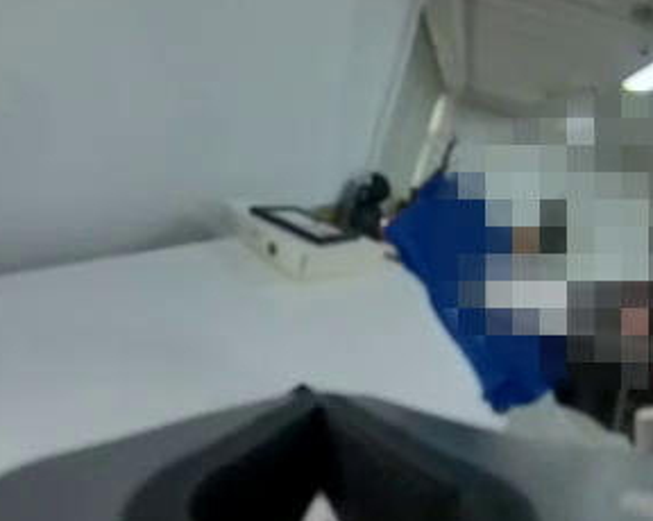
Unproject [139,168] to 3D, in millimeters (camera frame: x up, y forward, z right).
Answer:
(163, 558, -340)

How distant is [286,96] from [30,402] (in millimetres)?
898

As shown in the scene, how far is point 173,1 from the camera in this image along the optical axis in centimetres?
45.8

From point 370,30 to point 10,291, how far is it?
1423 millimetres

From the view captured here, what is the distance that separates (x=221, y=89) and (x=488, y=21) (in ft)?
9.91

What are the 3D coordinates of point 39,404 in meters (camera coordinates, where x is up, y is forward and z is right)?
(-0.128, 0.230, -0.240)

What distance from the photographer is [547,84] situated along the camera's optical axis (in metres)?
3.15

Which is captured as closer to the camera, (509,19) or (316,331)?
(316,331)

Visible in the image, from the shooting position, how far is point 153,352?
13.38 inches

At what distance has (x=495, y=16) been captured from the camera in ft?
7.71

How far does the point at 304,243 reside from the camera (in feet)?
1.99

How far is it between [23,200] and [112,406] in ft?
1.14

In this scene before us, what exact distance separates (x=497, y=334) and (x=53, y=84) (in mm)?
571

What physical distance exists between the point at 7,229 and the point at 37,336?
0.21 metres

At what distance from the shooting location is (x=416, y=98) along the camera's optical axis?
2.99 meters

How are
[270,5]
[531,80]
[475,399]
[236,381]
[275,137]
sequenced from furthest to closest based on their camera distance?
1. [531,80]
2. [275,137]
3. [270,5]
4. [475,399]
5. [236,381]

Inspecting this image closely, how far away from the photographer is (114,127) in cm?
47.6

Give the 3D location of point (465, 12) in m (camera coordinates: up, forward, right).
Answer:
(2.091, 2.382, 1.220)

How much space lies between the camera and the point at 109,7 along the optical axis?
0.37m

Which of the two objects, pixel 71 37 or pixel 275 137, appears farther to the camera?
pixel 275 137

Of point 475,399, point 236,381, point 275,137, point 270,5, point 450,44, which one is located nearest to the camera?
point 236,381

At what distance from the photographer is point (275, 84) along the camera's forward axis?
0.82 meters

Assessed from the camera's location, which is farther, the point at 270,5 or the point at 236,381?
the point at 270,5
